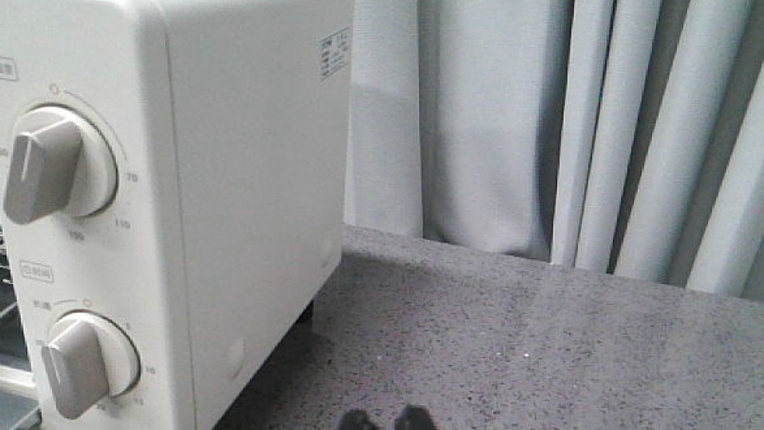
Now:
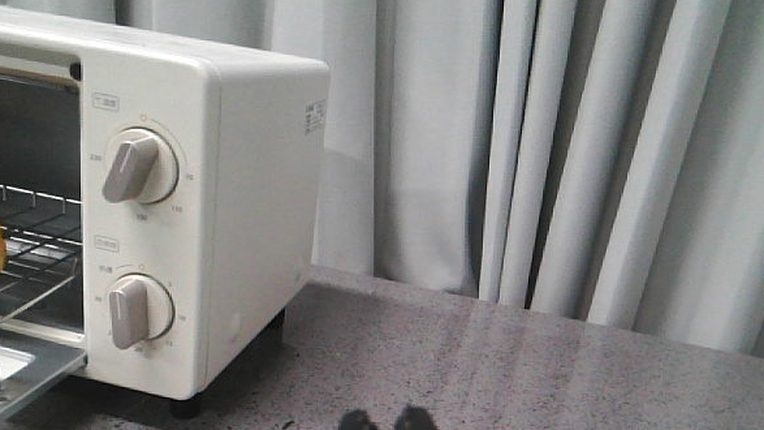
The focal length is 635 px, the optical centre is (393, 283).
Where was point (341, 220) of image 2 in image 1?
[381, 172]
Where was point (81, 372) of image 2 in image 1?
[36, 429]
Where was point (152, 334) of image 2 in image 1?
[115, 390]
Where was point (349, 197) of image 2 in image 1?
[389, 143]
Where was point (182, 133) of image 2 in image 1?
[114, 111]
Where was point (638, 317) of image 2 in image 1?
[750, 277]
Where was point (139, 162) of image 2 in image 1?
[52, 161]
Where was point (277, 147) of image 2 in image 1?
[280, 107]
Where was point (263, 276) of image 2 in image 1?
[274, 279]
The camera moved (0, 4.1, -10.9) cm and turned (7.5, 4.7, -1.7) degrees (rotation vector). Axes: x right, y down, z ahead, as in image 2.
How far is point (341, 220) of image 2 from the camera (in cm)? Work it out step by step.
In image 1: (381, 172)
Lens distortion: small
With the camera's turn undone = (381, 172) rotated by (-7.5, -4.7, 1.7) degrees = (331, 255)
Parallax in y = 255 - 220 = 35 px
Pixels from centre = 255 - 283 = -28 px
Depth = (focal length * move down - pixels from centre * move ahead) / parallax = (635 * 4.1 - (-28) * (-10.9)) / 35 = (2603.5 - 305.2) / 35 = 2298.3 / 35 = 65.7 cm
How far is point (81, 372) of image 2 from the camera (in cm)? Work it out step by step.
In image 1: (36, 429)
Lens distortion: small
With the camera's turn undone = (36, 429) rotated by (-7.5, -4.7, 1.7) degrees = (-59, 518)
Parallax in y = 518 - 372 = 146 px
Pixels from centre = 518 - 283 = 235 px
Depth = (focal length * move down - pixels from centre * move ahead) / parallax = (635 * 4.1 - 235 * (-10.9)) / 146 = (2603.5 - (-2561.5)) / 146 = 5165 / 146 = 35.4 cm
